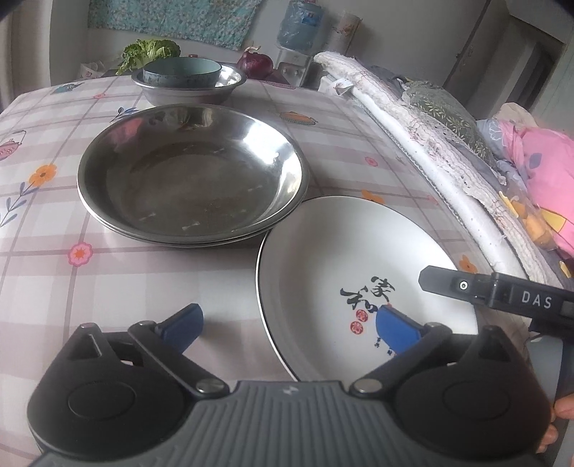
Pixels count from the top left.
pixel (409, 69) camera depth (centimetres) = 181
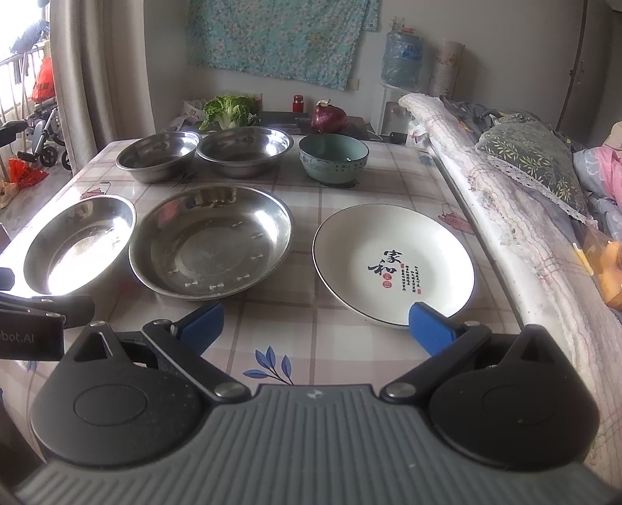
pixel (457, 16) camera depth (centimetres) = 141
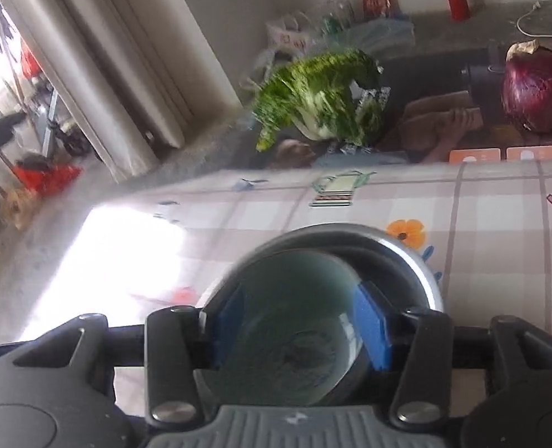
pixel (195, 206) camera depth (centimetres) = 45
